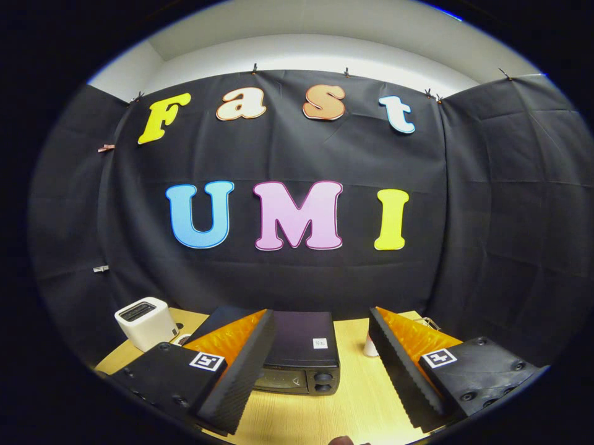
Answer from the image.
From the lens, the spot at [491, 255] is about 23.3 inches away.
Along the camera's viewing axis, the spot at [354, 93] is 31.7 inches out.
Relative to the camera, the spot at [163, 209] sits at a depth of 32.8 inches.
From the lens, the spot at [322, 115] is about 32.3 inches away.
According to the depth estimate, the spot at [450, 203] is 33.0 inches from the camera.
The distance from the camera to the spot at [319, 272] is 34.1 inches.
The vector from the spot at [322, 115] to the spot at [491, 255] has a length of 43.1 inches.
